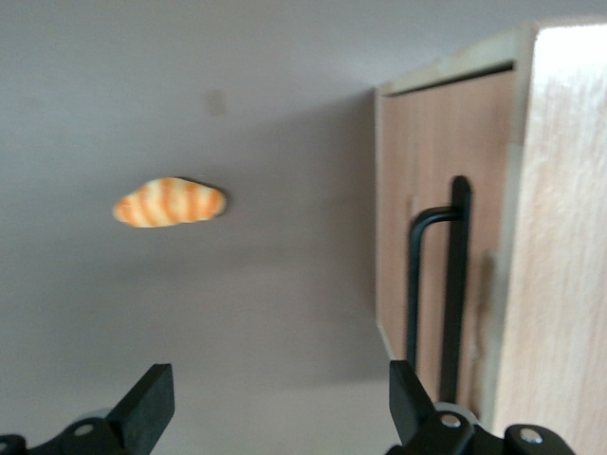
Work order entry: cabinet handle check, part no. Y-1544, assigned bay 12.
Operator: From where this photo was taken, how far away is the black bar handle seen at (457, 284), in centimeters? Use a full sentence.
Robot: From the look of it, the black bar handle seen at (457, 284) is 24.6 centimetres from the camera.
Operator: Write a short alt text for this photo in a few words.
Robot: Toy croissant beside a wooden cabinet
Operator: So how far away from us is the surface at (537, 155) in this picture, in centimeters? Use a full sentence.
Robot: The range from the camera to the surface at (537, 155) is 16.4 centimetres.
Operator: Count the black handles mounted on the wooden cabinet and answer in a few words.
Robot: One black handle
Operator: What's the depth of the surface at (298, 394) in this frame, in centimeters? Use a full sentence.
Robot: Measured from the camera, the surface at (298, 394) is 59.8 centimetres away.
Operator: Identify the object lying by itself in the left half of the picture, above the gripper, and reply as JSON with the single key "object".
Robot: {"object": "toy croissant"}
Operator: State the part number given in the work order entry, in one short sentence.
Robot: The part number is Y-1544.
